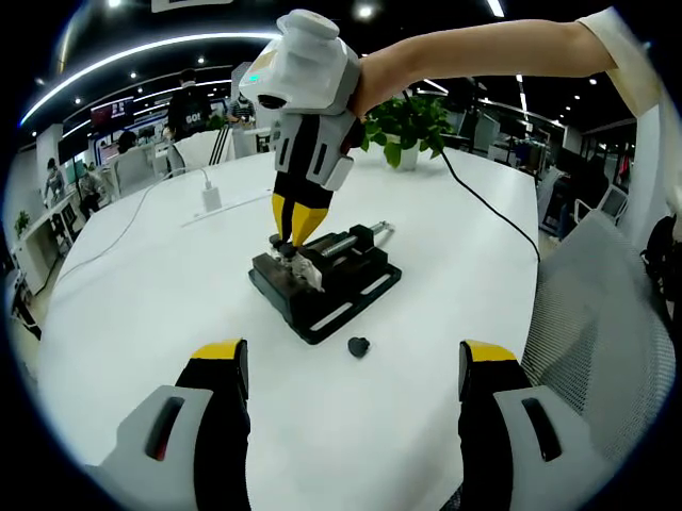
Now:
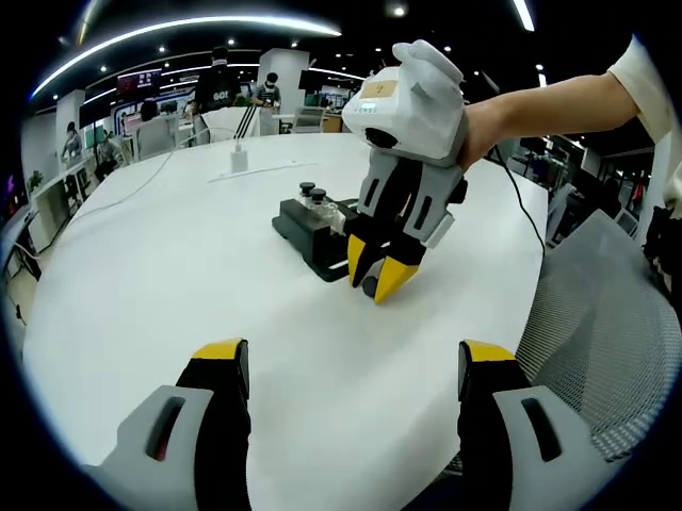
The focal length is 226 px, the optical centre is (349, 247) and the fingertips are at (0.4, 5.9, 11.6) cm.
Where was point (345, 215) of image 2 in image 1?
[320, 270]
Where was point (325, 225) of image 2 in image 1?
[301, 288]
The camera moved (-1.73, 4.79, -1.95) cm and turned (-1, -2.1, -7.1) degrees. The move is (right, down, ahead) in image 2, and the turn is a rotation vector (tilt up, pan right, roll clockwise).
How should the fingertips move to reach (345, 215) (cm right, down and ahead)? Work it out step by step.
Match in image 1: (320, 270)
Lens distortion: small
Without the rotation = (320, 270) rotated by (1, 2.1, 7.1) degrees = (326, 263)
Disparity in y = 263 − 215 = 48 px
Pixels from centre = 263 − 247 = 16 px
Depth = (focal length × move down − pixels from centre × move ahead) / disparity = (226 × 4.79 − 16 × (-1.95)) / 48 = (1082.54 − (-31.2)) / 48 = 1113.74 / 48 = 23.2 cm
Right of the camera = (x − centre x) × depth / focal length = (345 − 349) × 23.2 / 226 = -0.4 cm
Down from the camera = (y − centre y) × depth / focal length = (215 − 247) × 23.2 / 226 = -3.3 cm
From the fingertips = (right, down, depth) − fingertips = (-0.4, -3.3, 23.2) − (0.4, 5.9, 11.6) = (-0.8, -9.2, 11.6) cm
Between the fingers? no
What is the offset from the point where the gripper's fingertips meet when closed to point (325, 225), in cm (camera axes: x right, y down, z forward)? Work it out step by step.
Match in image 1: (301, 288)
Lens distortion: small
Without the rotation = (301, 288) rotated by (1, 2.1, 7.1) degrees = (305, 278)
Disparity in y = 278 − 225 = 53 px
Pixels from centre = 278 − 247 = 31 px
Depth = (focal length × move down − pixels from centre × move ahead) / disparity = (226 × 4.79 − 31 × (-1.95)) / 53 = (1082.54 − (-60.45)) / 53 = 1142.99 / 53 = 21.6 cm
Right of the camera = (x − centre x) × depth / focal length = (325 − 349) × 21.6 / 226 = -2.3 cm
Down from the camera = (y − centre y) × depth / focal length = (225 − 247) × 21.6 / 226 = -2.1 cm
From the fingertips = (right, down, depth) − fingertips = (-2.3, -2.1, 21.6) − (0.4, 5.9, 11.6) = (-2.7, -8.0, 10.0) cm
Between the fingers? no
